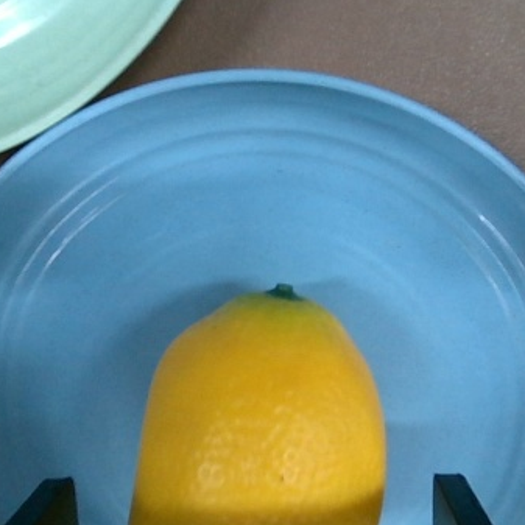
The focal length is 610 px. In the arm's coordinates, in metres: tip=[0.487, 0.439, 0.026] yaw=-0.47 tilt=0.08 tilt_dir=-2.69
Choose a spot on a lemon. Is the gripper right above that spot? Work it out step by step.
Lemon: pixel (257, 497)
Going straight down, the gripper lands at: (255, 486)
Error right in the image ≈ 0.005 m
Error up in the image ≈ 0.021 m
Image right, in the arm's axes = (cos(yaw), sin(yaw)) = (cos(-0.47), sin(-0.47)) = (0.892, -0.453)
Image up, in the arm's axes = (-sin(yaw), cos(yaw)) = (0.453, 0.892)
Move = error right · image right + error up · image up = 0.005 · (0.892, -0.453) + 0.021 · (0.453, 0.892) = (0.014, 0.016) m
New position = tip + move = (0.487, 0.439) + (0.014, 0.016) = (0.501, 0.455) m
Distance to move = √(0.014² + 0.016²) = 0.021 m
Lined up (within 0.02 m)? 0.021 ≥ 0.02, so no
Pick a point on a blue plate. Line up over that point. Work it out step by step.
Blue plate: pixel (195, 190)
Going straight down, the gripper lands at: (255, 486)
Error right in the image ≈ -0.016 m
Error up in the image ≈ 0.080 m
Image right, in the arm's axes = (cos(yaw), sin(yaw)) = (cos(-0.47), sin(-0.47)) = (0.892, -0.453)
Image up, in the arm's axes = (-sin(yaw), cos(yaw)) = (0.453, 0.892)
Move = error right · image right + error up · image up = -0.016 · (0.892, -0.453) + 0.080 · (0.453, 0.892) = (0.022, 0.079) m
New position = tip + move = (0.487, 0.439) + (0.022, 0.079) = (0.509, 0.518) m
Distance to move = √(0.022² + 0.079²) = 0.082 m
Lined up to begin with (within 0.02 m)? 0.082 ≥ 0.02, so no
